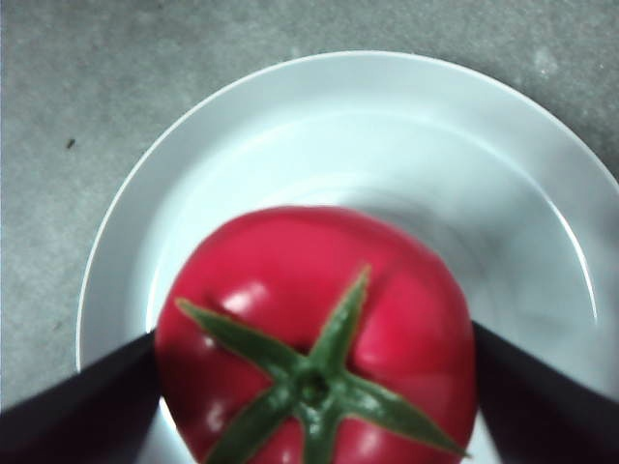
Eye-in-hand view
Horizontally, is the gripper on the left of the grey-white plate at x=387, y=127? Answer yes or no.
Answer:
yes
Does moving the gripper forward 70 mm result in the fingertips stopping short of the grey-white plate at x=387, y=127? Answer yes or no.
Answer:
no
Looking at the frame, which way is the grey-white plate at x=387, y=127 from the glossy red tomato at x=319, y=301, up or down?
Answer:
up
Does moving the glossy red tomato at x=319, y=301 to where the grey-white plate at x=387, y=127 is mean moving it farther from the camera or closer to the camera?
Answer:
farther
